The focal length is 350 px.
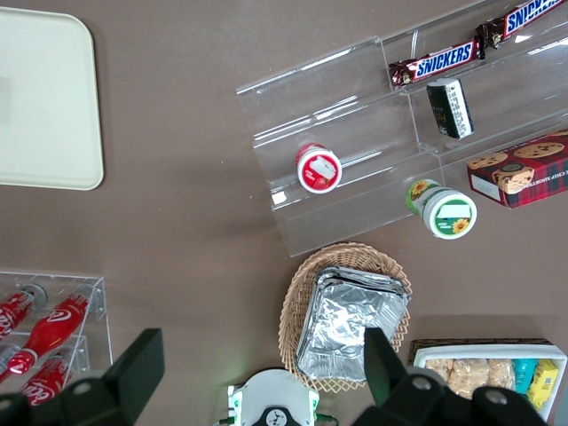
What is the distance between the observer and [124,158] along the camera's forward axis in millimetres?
562

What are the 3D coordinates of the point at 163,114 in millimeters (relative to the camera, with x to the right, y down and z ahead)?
(-193, -148, 543)

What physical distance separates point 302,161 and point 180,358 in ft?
1.62

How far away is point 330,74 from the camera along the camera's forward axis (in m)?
0.53

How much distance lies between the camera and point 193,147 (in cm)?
56.2

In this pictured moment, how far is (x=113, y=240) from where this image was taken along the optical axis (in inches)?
23.82

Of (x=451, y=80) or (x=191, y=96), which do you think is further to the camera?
(x=191, y=96)

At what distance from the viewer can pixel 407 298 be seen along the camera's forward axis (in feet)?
1.91

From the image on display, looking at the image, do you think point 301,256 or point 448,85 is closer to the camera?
point 448,85

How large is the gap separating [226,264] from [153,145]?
0.770 feet

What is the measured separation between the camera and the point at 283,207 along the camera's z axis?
0.59 meters

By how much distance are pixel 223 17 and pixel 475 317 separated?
0.69 metres

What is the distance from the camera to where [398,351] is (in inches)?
28.25

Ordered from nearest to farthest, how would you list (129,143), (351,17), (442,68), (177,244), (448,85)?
(448,85) → (442,68) → (351,17) → (129,143) → (177,244)

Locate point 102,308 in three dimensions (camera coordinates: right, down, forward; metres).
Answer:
(-0.337, 0.177, 0.638)

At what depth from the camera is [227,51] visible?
518mm

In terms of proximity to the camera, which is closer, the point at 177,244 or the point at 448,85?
the point at 448,85

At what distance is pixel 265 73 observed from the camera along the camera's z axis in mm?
529

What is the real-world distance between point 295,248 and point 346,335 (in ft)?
0.61

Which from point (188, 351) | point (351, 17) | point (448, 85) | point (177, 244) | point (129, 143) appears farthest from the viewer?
point (188, 351)

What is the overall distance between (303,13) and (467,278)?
53.5 centimetres

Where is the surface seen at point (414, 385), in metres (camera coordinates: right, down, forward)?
(0.035, 0.049, 0.099)

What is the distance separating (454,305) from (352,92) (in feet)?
1.46
